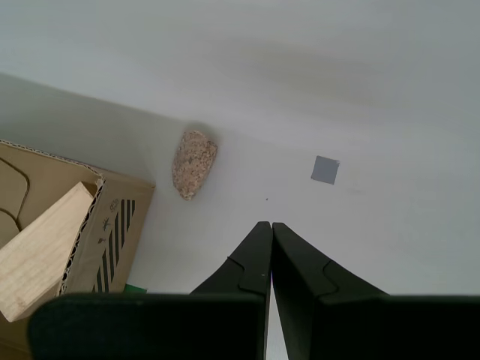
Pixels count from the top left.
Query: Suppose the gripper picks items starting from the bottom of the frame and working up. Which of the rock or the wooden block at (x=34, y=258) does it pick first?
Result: the wooden block
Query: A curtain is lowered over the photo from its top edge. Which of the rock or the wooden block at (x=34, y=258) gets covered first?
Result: the rock
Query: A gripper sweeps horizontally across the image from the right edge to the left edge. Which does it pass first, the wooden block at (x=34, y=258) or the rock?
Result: the rock
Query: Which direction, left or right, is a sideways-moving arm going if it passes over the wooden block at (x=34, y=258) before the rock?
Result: right
